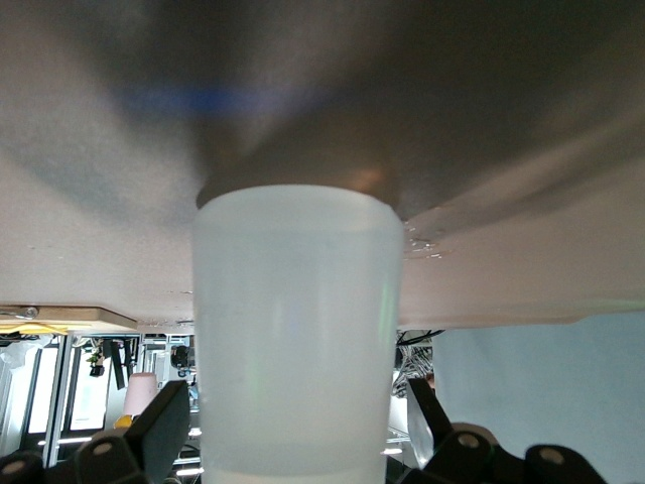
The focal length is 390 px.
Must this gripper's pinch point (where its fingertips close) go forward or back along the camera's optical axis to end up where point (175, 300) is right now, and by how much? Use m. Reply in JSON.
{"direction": "forward", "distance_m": 0.238}

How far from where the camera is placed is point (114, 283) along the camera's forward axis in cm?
28.5

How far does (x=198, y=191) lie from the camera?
0.369 ft

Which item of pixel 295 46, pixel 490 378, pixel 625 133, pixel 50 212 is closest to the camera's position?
pixel 295 46

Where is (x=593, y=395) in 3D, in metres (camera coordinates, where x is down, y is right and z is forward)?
(0.512, 0.902, 1.299)

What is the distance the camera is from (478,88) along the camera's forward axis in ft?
0.220

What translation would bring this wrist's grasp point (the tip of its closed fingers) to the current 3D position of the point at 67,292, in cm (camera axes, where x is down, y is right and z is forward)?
(-1.7, -21.2, 17.0)

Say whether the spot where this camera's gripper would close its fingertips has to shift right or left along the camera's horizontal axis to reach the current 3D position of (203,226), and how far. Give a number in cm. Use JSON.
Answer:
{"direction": "left", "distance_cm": 2.6}

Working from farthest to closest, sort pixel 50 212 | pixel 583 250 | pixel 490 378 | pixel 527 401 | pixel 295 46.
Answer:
pixel 490 378
pixel 527 401
pixel 583 250
pixel 50 212
pixel 295 46

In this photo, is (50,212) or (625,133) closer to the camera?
(625,133)

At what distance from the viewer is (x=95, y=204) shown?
122mm

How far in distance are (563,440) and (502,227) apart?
1641mm

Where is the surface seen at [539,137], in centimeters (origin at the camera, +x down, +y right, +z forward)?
(-2.3, 4.6, 8.3)

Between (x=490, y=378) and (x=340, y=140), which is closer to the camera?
(x=340, y=140)

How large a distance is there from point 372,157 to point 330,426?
2.72 inches

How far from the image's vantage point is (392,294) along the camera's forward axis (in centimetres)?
12.2

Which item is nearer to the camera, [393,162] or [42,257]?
[393,162]

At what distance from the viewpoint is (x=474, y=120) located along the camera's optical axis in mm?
77

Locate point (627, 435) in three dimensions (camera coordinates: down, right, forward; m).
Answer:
(0.593, 0.937, 1.200)

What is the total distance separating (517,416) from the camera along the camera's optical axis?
1.596m

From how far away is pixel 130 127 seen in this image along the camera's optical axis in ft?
0.258

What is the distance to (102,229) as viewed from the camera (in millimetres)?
149

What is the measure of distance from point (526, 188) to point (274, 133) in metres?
0.075

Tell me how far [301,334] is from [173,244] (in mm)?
95

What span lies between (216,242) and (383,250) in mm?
49

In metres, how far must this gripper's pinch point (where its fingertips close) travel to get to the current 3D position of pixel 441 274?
0.130
